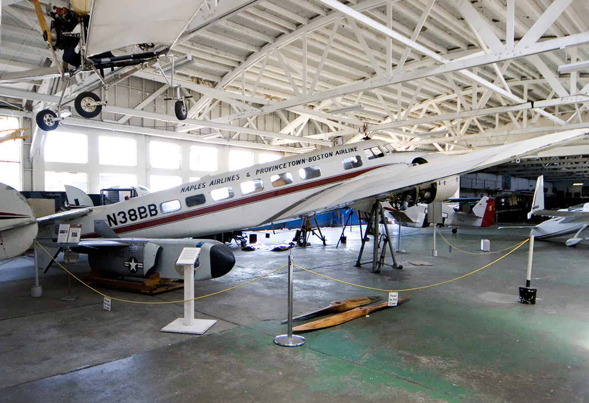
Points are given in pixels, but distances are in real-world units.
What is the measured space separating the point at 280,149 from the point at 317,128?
419 cm

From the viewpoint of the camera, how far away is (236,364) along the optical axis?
4.78m

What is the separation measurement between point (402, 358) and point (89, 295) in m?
7.35

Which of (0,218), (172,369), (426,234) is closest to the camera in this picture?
(172,369)

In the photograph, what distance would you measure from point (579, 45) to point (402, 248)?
34.1 ft

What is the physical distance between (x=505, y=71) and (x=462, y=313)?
742 inches

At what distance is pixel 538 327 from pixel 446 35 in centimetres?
1334

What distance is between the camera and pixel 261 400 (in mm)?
3874

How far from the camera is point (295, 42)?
1762 centimetres

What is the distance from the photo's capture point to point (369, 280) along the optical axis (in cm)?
1054

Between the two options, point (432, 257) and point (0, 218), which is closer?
point (0, 218)

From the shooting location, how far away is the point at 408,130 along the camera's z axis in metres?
33.6

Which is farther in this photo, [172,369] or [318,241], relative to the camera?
[318,241]

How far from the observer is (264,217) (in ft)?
35.5

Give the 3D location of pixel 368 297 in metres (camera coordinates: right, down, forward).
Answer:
(1.67, 2.23, 8.31)

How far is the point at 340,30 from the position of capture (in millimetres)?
15906

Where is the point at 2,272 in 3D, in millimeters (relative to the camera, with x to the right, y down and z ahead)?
(-9868, 2398, 11236)

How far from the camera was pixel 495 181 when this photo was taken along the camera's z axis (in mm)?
48401

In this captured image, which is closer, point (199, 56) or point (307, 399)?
point (307, 399)

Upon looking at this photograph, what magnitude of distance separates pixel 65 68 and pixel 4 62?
1011 centimetres

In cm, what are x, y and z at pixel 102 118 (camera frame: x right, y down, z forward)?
(-1218, -524, 2181)

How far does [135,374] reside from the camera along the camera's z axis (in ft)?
14.5

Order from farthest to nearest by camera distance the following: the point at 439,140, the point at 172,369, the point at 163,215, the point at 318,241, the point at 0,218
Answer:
the point at 439,140 → the point at 318,241 → the point at 163,215 → the point at 0,218 → the point at 172,369
